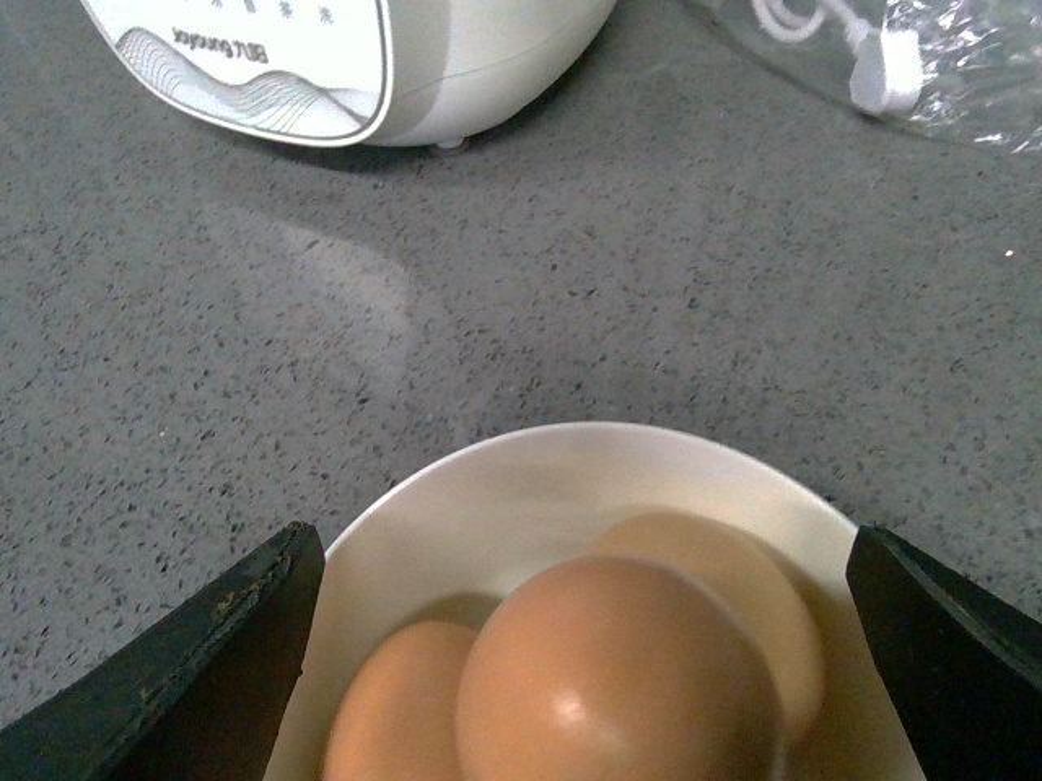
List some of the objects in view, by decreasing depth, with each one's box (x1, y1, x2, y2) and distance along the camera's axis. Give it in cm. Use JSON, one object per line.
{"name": "white cable", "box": [751, 0, 923, 116], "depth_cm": 26.8}
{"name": "clear plastic bag", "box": [698, 0, 1042, 151], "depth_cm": 25.8}
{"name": "white kitchen appliance", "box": [81, 0, 615, 146], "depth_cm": 22.8}
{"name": "white bowl", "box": [265, 423, 925, 781], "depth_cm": 13.6}
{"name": "brown egg", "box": [593, 513, 825, 744], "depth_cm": 11.9}
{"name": "brown egg", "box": [322, 622, 475, 781], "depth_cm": 10.6}
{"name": "brown egg", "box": [456, 556, 783, 781], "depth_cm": 7.3}

